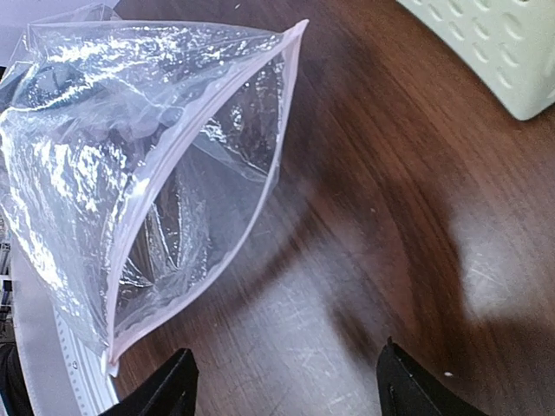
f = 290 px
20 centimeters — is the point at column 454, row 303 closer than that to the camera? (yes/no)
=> yes
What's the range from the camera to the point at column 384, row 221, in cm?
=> Maybe 12.4 centimeters.
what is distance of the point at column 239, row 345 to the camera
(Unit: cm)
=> The camera is 15.1 centimeters from the point at column 239, row 345.
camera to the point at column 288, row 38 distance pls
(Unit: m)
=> Its depth is about 0.115 meters.
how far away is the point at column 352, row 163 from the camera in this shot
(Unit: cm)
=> The camera is 13.6 centimeters from the point at column 352, row 163.
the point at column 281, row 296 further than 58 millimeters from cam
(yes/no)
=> yes
